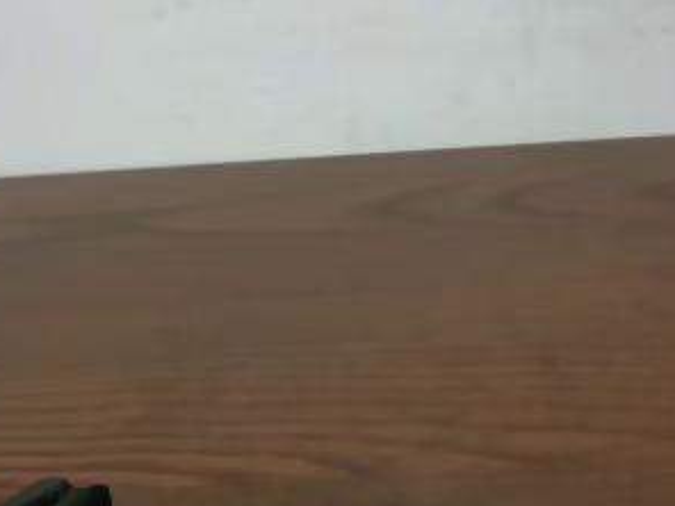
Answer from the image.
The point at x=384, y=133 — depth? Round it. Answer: Around 61 centimeters
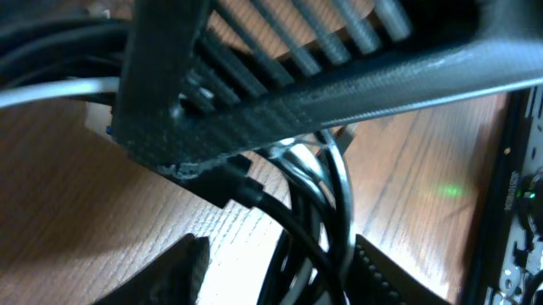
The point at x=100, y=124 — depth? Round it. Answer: Around 14 centimeters
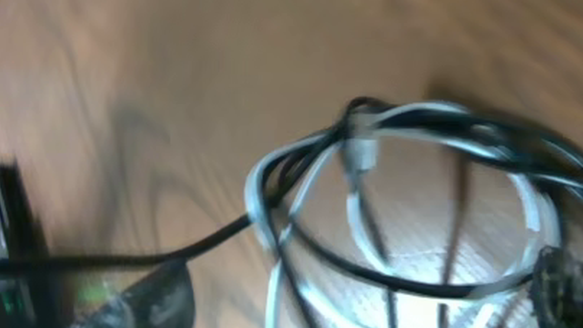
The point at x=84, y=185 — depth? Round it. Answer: Around 48 centimeters
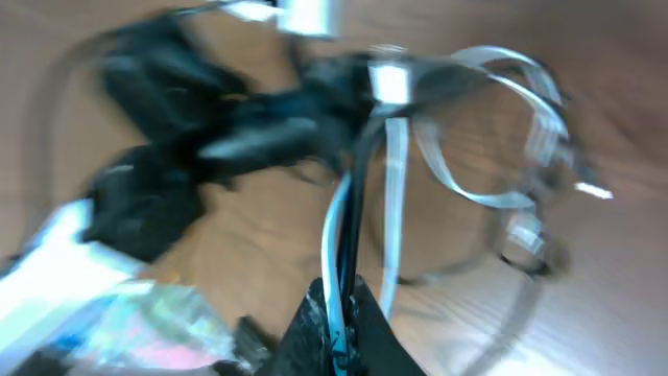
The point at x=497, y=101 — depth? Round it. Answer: Around 40 centimeters
